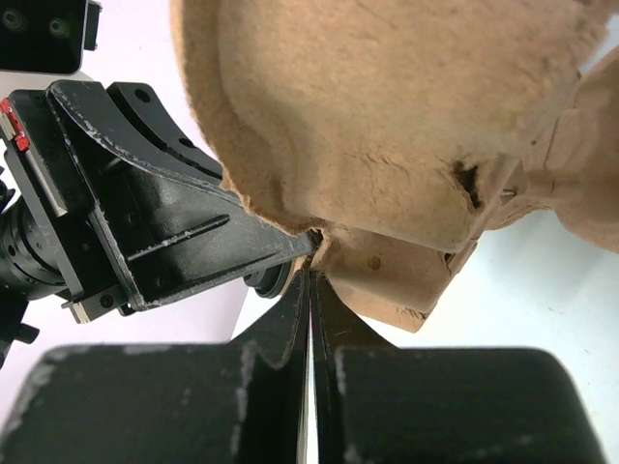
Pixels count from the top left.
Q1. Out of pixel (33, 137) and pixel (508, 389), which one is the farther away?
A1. It's pixel (33, 137).

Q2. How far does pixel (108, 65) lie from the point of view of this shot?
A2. Pixel (108, 65) sits about 50.9 cm away.

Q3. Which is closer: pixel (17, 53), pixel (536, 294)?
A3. Pixel (17, 53), by the look of it.

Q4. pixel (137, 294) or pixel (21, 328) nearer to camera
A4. Pixel (137, 294) is closer.

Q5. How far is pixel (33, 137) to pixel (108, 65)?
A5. The distance is about 44.4 cm.

